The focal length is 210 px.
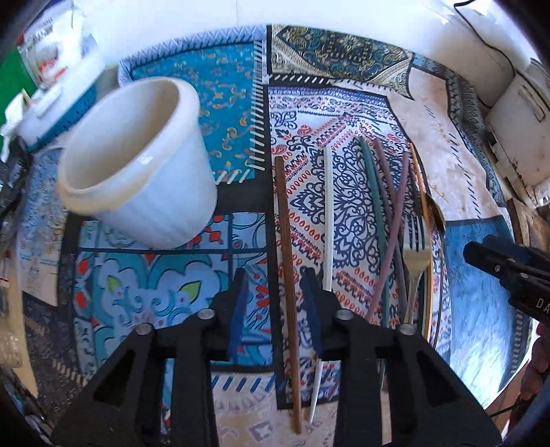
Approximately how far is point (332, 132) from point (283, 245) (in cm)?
12.8

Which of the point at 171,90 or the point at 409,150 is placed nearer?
the point at 171,90

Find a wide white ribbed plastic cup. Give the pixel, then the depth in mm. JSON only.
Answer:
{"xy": [137, 161], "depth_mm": 66}

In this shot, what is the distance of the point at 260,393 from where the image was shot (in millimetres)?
113

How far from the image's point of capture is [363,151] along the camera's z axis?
0.632 ft

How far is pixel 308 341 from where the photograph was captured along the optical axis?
0.430 feet

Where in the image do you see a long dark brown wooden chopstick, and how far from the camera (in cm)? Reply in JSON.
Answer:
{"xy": [287, 275], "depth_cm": 14.6}

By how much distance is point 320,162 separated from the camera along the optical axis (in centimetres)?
18.6

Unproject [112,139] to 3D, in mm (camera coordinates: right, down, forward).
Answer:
(-107, -54, 99)

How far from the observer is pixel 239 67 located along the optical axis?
0.24 metres

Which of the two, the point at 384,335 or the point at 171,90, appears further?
the point at 171,90

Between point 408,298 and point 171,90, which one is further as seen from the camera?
point 408,298

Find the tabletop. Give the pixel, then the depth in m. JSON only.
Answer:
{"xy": [223, 69], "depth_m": 0.241}

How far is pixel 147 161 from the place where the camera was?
2.70 inches

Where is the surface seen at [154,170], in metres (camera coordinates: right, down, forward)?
(-0.048, -0.020, 0.071)

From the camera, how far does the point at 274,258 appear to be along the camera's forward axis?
152 mm

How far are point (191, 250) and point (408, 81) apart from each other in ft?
1.36

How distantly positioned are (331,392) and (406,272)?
11.5cm

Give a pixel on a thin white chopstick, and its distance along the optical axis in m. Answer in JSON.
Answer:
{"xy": [327, 240], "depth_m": 0.155}

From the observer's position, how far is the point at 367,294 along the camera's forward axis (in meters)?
0.14

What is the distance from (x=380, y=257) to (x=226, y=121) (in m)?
0.20

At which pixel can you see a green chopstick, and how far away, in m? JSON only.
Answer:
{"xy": [377, 206], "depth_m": 0.170}

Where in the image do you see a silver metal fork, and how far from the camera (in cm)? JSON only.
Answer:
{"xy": [416, 250], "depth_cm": 14.3}
